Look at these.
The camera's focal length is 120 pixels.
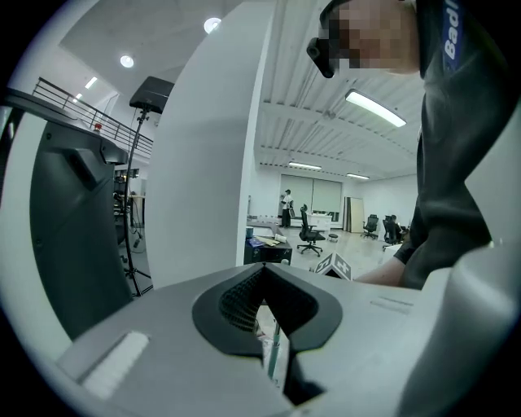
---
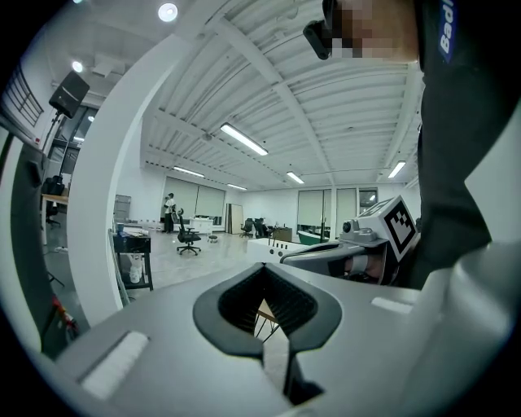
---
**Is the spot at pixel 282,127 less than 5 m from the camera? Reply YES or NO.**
YES.

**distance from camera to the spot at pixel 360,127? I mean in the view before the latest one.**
1.86 m.

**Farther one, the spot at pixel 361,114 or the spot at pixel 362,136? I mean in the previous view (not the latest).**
The spot at pixel 362,136 is farther.

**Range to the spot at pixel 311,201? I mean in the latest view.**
4.88 m, roughly.

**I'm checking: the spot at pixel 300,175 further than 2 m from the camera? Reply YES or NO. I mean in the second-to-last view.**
YES.

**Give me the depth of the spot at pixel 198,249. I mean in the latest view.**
3.18 m or so.

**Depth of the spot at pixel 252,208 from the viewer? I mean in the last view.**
Somewhere near 5.32 m.

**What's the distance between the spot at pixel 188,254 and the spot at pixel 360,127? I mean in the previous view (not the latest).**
Close to 3.18 m.

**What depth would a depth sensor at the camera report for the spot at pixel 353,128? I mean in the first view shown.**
About 1.86 m.

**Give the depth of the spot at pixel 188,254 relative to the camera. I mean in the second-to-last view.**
0.23 m or so.

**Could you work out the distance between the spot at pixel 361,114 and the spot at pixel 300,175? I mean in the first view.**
That's roughly 3.04 m.

